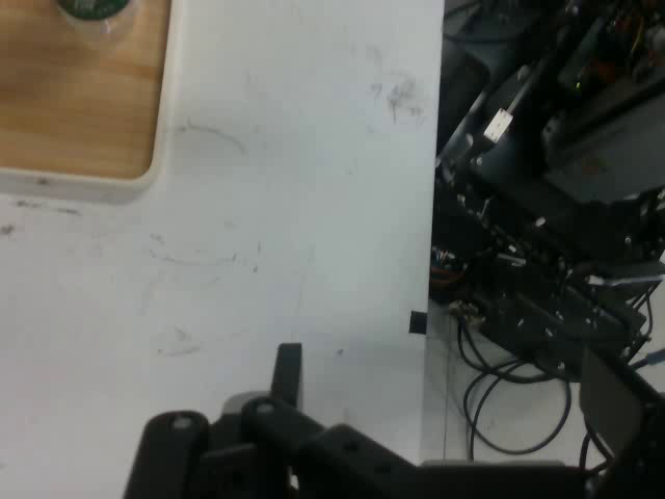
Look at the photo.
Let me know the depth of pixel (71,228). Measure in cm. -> That's 48.0 cm.
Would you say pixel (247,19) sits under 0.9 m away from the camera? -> yes
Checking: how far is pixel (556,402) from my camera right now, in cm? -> I'd estimate 110.0 cm.
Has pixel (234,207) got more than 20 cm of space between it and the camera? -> yes
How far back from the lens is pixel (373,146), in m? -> Estimated at 0.523 m.
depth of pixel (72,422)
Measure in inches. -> It's 18.4 in away.
